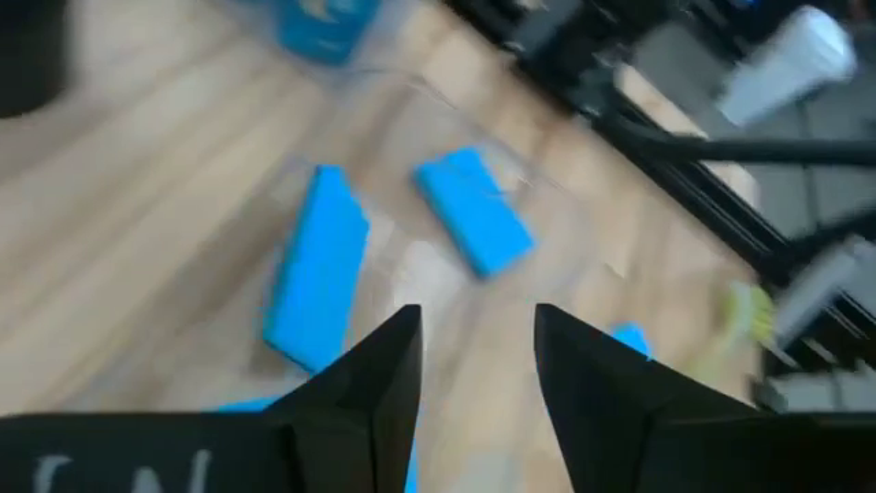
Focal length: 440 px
<question>Tell me which way, left or right, the TCP should go for the blue sponge at 315,289.</question>
<answer>Compared with the jaws, the blue sponge at 315,289 is off to the left.</answer>
<question>How much further along its pointing direction must the tool tip go to reach the level of the blue sponge at 315,289?</question>
<answer>Measured along the approach axis, the fingertips are short of the blue sponge at 315,289 by 11.8 cm.</answer>
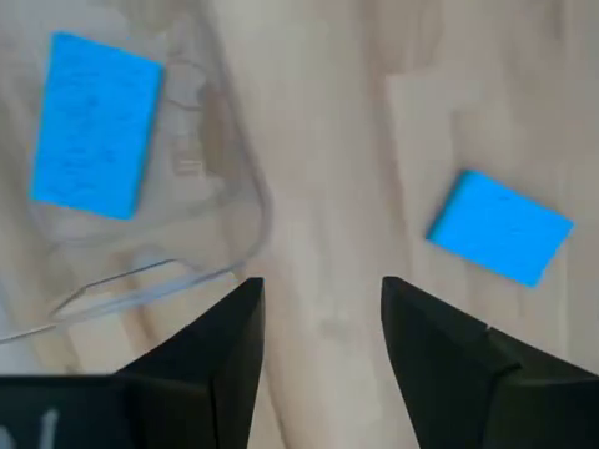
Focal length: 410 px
<question>Tell me which way, left or right, the TCP should go for the blue sponge at 494,226.</question>
<answer>Compared with the jaws, the blue sponge at 494,226 is off to the right.</answer>
<question>How much further along its pointing direction must the tool tip go to reach the level of the blue sponge at 494,226?</question>
<answer>Measured along the approach axis, the fingertips are short of the blue sponge at 494,226 by 19.8 cm.</answer>
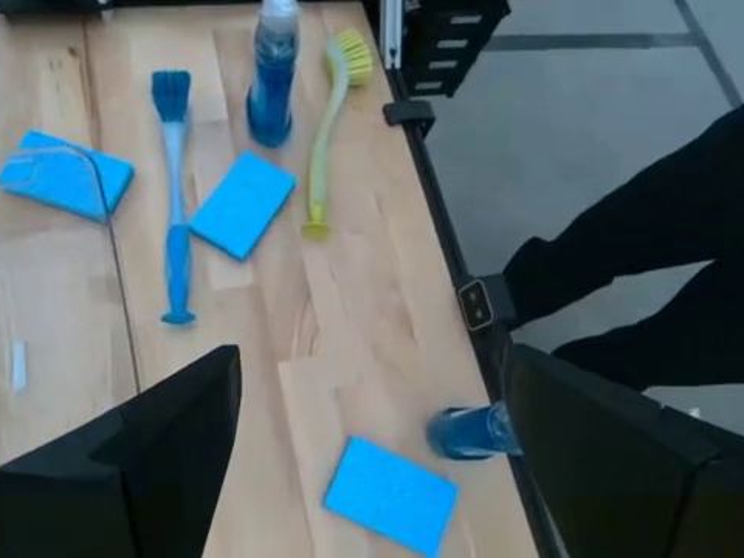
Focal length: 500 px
<question>Tell me which way, left or right, the TCP should go for the blue sponge at 386,493.</question>
<answer>Compared with the jaws, the blue sponge at 386,493 is off to the right.</answer>
<question>How much further along its pointing direction must the tool tip go to reach the level of the bottle at 276,31?</question>
<answer>Measured along the approach axis, the fingertips are short of the bottle at 276,31 by 36.6 cm.</answer>
